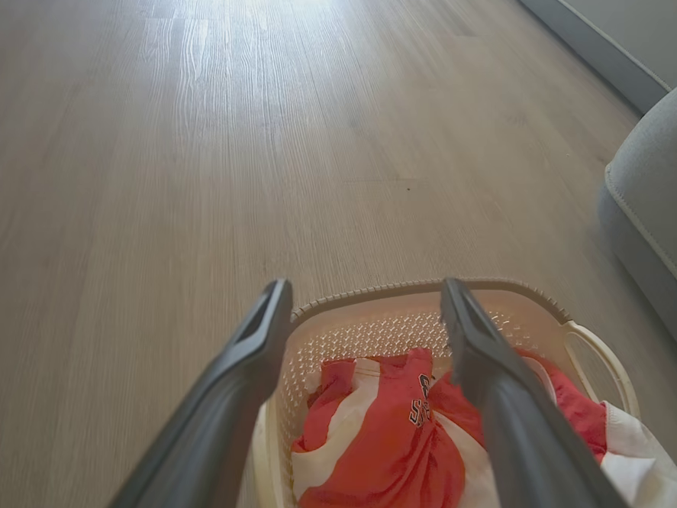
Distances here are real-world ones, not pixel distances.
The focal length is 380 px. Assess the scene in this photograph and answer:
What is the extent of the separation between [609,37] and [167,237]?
46.18 inches

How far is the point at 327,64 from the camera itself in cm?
89.7

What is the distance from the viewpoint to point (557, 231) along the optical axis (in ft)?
2.073

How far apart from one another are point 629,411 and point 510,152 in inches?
23.68

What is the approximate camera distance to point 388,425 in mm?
347

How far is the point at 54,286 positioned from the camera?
0.507m

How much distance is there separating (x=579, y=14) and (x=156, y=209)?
48.14 inches

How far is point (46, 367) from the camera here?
449mm

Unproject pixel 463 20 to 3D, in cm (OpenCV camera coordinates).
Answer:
(40.1, -75.7, 114.3)

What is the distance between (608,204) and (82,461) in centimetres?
75.3

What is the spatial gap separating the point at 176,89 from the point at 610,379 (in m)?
0.863

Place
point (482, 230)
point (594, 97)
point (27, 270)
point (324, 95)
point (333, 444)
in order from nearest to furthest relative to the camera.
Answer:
point (333, 444), point (27, 270), point (482, 230), point (324, 95), point (594, 97)

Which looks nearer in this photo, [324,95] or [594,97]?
[324,95]

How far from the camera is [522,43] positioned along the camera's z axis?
108.5cm

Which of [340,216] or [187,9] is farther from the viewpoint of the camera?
[187,9]

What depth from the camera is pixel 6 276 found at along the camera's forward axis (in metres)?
0.511

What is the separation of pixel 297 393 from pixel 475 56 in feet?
3.368

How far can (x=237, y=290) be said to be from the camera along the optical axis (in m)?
0.521

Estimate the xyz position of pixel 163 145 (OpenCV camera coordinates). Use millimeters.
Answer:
(-304, -190, 677)

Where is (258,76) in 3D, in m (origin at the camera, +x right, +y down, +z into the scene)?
(-0.177, -0.394, 0.835)

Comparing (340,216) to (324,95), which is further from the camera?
(324,95)

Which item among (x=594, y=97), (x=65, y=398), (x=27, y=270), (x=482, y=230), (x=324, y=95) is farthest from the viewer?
(x=594, y=97)

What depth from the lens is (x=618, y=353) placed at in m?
0.497
